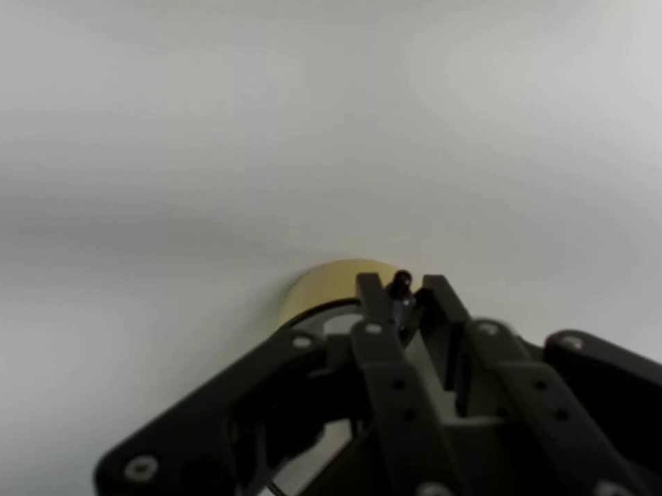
- From where the camera stands, is the dark pen seen at [402, 300] or the spot at pixel [478, 101] closer? Reply in plain English.
- The dark pen seen at [402, 300] is the nearer one.
- Judge whether the spot at pixel [410, 146] lies more than 12 cm away from the camera. Reply YES or NO.
- YES
- How far does the spot at pixel [623, 267] lie from the point of view of this shot? Roughly is fine. Reply in plain English.
- Depth: 25 cm.
